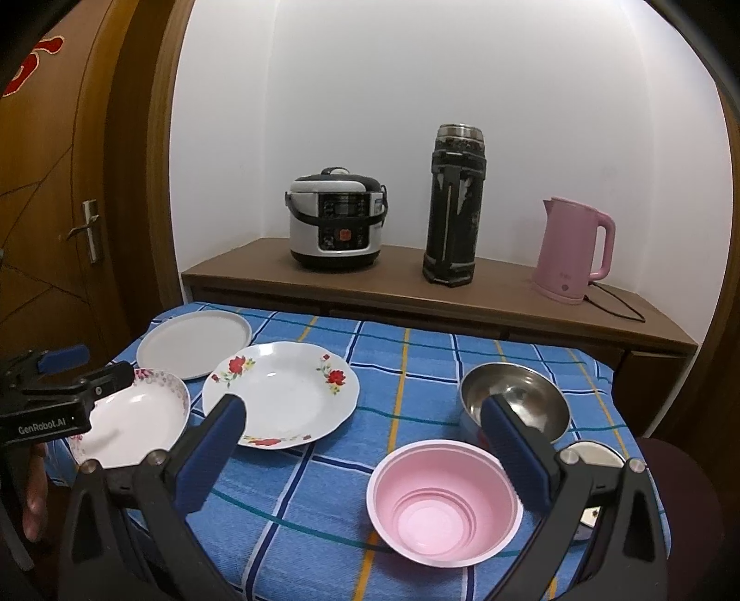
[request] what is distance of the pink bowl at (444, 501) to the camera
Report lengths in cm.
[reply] 20.3
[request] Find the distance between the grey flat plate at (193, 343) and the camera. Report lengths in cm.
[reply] 40.1
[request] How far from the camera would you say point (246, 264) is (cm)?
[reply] 63.1
